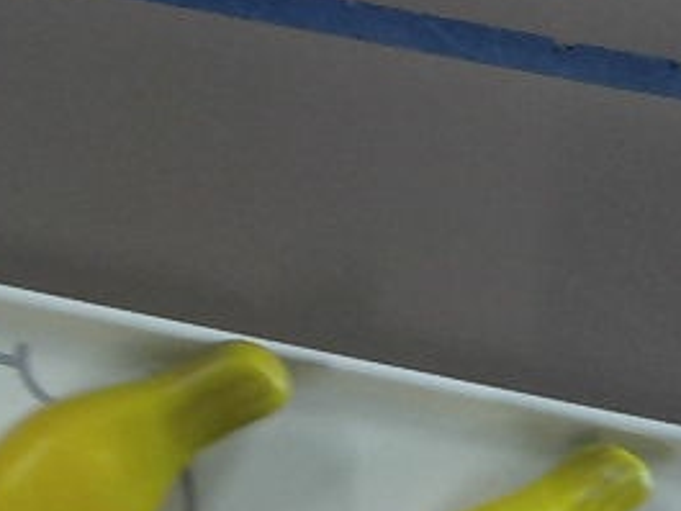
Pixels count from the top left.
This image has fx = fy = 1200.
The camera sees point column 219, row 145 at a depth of 284 mm.
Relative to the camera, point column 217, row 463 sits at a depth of 278 mm.
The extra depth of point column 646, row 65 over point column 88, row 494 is 60 mm.
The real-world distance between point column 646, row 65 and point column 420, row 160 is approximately 64 mm.
